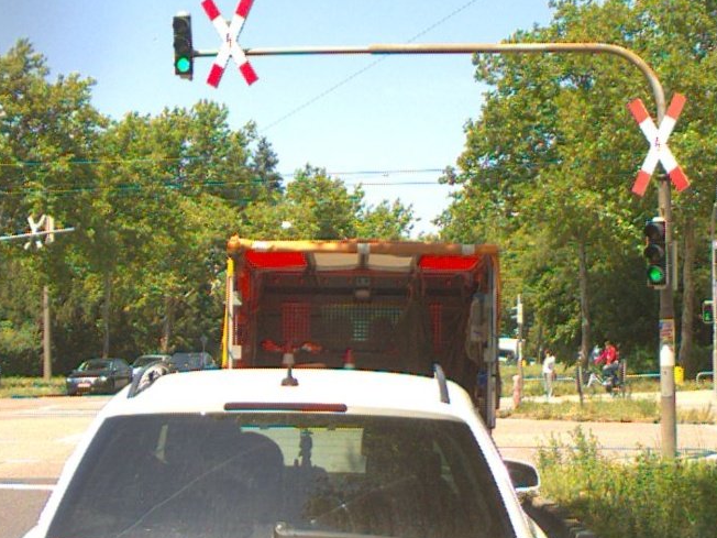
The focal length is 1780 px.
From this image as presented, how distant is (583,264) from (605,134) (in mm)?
10915

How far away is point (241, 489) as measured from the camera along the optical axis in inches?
243

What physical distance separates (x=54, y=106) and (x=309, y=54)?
51401 mm

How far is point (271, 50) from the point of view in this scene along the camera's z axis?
84.2 feet

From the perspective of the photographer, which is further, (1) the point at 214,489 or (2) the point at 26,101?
(2) the point at 26,101

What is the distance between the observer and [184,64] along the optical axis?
1017 inches

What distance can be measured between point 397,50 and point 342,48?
80cm

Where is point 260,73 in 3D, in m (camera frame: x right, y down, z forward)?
(-1.40, -2.65, 25.39)

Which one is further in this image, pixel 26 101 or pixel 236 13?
pixel 26 101

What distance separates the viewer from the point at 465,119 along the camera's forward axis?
228ft

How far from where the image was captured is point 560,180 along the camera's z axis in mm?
61727

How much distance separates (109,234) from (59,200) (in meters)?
4.01

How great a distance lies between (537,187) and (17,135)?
26.3 meters

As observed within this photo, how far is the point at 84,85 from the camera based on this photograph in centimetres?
7730

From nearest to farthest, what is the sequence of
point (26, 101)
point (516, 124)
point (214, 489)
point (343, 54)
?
point (214, 489) < point (343, 54) < point (516, 124) < point (26, 101)

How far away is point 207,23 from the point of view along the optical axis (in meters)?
25.5

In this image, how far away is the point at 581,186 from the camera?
62550 millimetres

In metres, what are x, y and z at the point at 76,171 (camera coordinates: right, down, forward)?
(-12.22, -4.05, 76.79)

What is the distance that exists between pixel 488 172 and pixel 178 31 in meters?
45.4

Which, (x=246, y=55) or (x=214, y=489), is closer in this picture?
(x=214, y=489)

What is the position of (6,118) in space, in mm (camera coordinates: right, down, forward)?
(-14503, -5912, 72938)

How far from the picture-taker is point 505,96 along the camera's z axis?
237ft

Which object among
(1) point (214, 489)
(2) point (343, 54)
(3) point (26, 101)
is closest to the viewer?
(1) point (214, 489)
